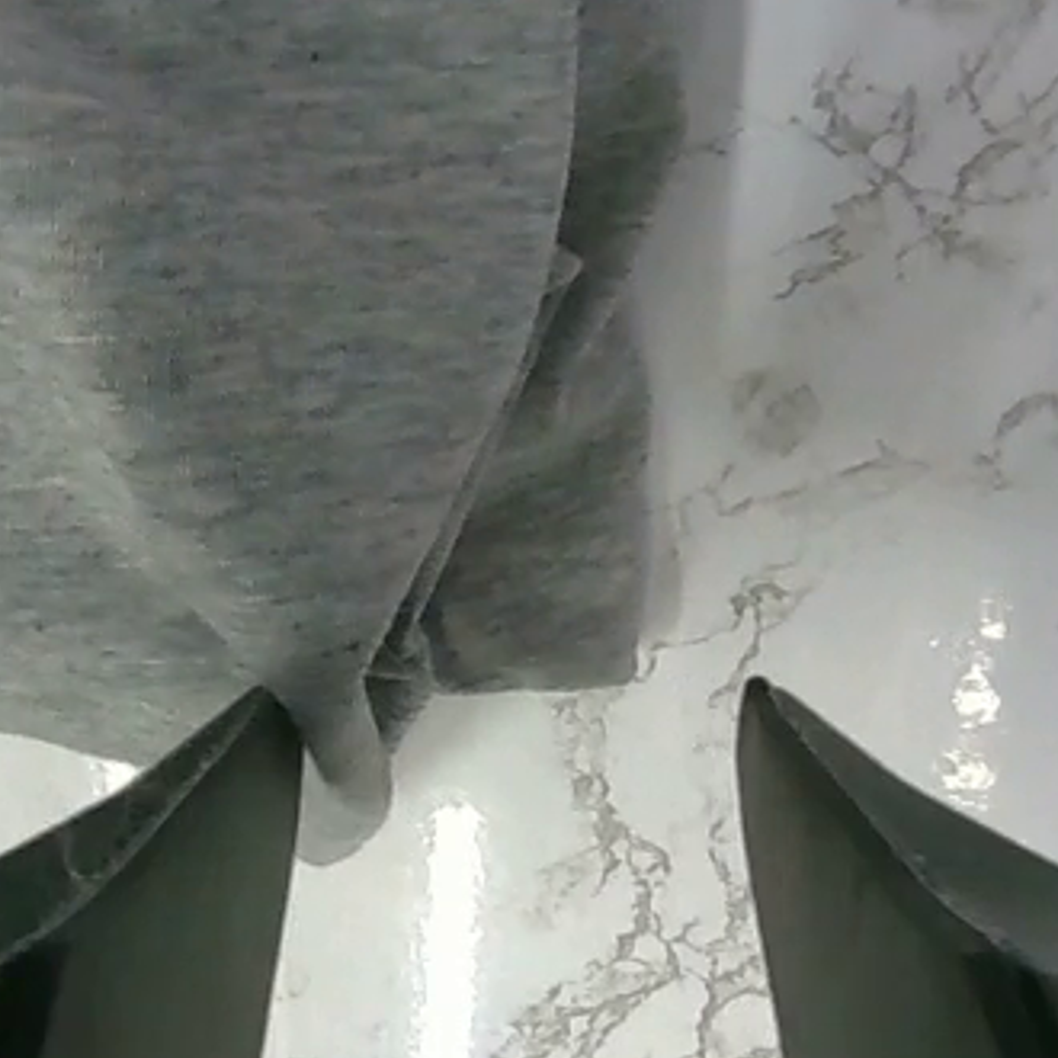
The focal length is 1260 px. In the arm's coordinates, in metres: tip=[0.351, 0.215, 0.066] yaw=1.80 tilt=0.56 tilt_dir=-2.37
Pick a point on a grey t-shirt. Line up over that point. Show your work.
Grey t-shirt: pixel (78, 203)
Going straight down, the gripper lands at: (615, 566)
Offset right in the picture ≈ -0.047 m
Offset up in the picture ≈ 0.059 m
Picture right, in the arm's axes = (cos(yaw), sin(yaw)) = (cos(1.80), sin(1.80)) = (-0.227, 0.974)
Picture up, in the arm's axes = (-sin(yaw), cos(yaw)) = (-0.974, -0.227)
Move = offset right × picture right + offset up × picture up = -0.047 × (-0.227, 0.974) + 0.059 × (-0.974, -0.227) = (-0.047, -0.059) m
Target = tip + move = (0.351, 0.215) + (-0.047, -0.059) = (0.304, 0.156) m
Distance to move = √((-0.047)² + (-0.059)²) = 0.075 m
Lined up before moving (within 0.02 m)? 0.075 ≥ 0.02, so no
